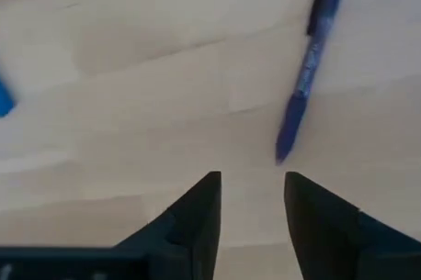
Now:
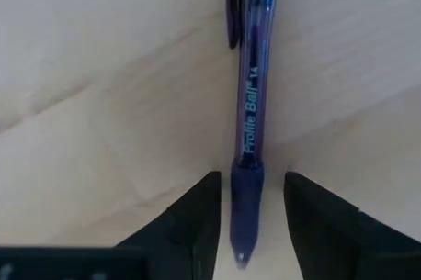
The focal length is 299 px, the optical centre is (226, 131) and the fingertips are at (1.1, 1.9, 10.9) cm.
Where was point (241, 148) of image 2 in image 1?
[298, 87]
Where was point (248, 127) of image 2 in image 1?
[305, 75]
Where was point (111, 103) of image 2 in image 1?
[233, 52]
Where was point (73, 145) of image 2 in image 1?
[204, 71]
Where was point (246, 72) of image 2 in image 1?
[311, 47]
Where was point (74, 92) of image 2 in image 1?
[214, 41]
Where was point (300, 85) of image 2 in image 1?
[340, 61]
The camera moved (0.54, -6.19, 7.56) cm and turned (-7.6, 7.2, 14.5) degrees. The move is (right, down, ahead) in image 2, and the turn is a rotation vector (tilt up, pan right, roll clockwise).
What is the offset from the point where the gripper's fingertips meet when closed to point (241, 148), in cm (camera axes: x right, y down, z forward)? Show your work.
Same point in image 1: (298, 87)
Lens distortion: small
Without the rotation = (298, 87) rotated by (7.6, -7.2, -14.5) degrees = (243, 35)
Parallax in y = 35 - 148 = -113 px
Pixels from centre = 35 - 131 = -96 px
Depth = (focal length * move down - pixels from centre * move ahead) / parallax = (299 * (-6.19) - (-96) * 7.56) / (-113) = (-1850.81 - (-725.76)) / (-113) = -1125.05 / (-113) = 10.0 cm
Right of the camera = (x - centre x) * depth / focal length = (241 - 226) * 10.0 / 299 = 0.5 cm
Down from the camera = (y - centre y) * depth / focal length = (148 - 131) * 10.0 / 299 = 0.6 cm
Offset = (right, down, depth) - fingertips = (0.5, 0.6, 10.0) - (1.1, 1.9, 10.9) = (-0.6, -1.3, -0.9) cm
Would closing now pinch that exact spot? maybe
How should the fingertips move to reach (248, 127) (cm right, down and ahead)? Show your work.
Same point in image 1: (305, 75)
Lens distortion: small
Without the rotation = (305, 75) rotated by (7.6, -7.2, -14.5) degrees = (247, 21)
Parallax in y = 21 - 127 = -106 px
Pixels from centre = 21 - 131 = -110 px
Depth = (focal length * move down - pixels from centre * move ahead) / parallax = (299 * (-6.19) - (-110) * 7.56) / (-106) = (-1850.81 - (-831.6)) / (-106) = -1019.21 / (-106) = 9.6 cm
Right of the camera = (x - centre x) * depth / focal length = (248 - 226) * 9.6 / 299 = 0.7 cm
Down from the camera = (y - centre y) * depth / focal length = (127 - 131) * 9.6 / 299 = -0.1 cm
Offset = (right, down, depth) - fingertips = (0.7, -0.1, 9.6) - (1.1, 1.9, 10.9) = (-0.4, -2.0, -1.3) cm
Would closing now pinch that exact spot? no
